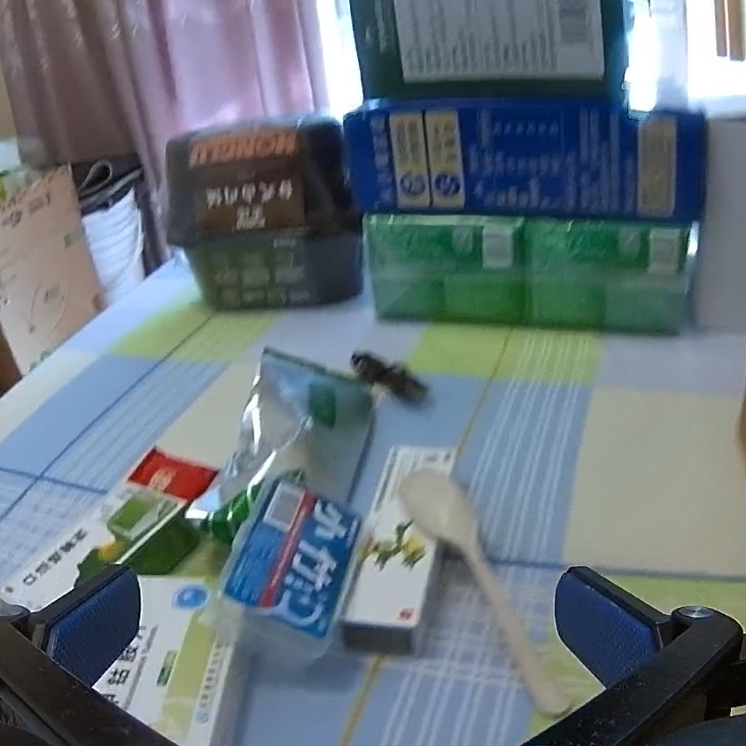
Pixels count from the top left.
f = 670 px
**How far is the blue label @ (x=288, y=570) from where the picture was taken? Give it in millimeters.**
approximately 287 millimeters

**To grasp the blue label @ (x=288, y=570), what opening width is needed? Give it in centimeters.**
approximately 5.2 centimeters

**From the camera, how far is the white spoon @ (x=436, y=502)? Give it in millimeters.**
approximately 338 millimeters

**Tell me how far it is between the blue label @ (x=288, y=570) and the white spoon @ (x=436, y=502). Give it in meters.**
approximately 0.091 meters

